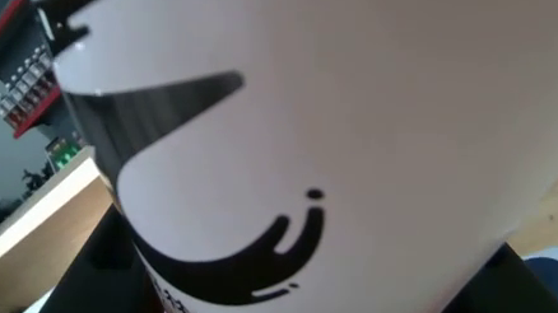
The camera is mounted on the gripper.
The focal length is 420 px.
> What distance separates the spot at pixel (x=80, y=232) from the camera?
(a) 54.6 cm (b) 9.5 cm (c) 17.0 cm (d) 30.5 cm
a
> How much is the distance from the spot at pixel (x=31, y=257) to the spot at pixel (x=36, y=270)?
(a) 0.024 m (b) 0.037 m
a
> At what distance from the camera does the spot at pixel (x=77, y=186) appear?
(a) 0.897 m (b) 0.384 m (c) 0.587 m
b
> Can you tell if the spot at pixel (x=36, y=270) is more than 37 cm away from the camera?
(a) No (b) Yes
b
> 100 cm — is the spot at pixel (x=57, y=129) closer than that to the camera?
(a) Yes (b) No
b
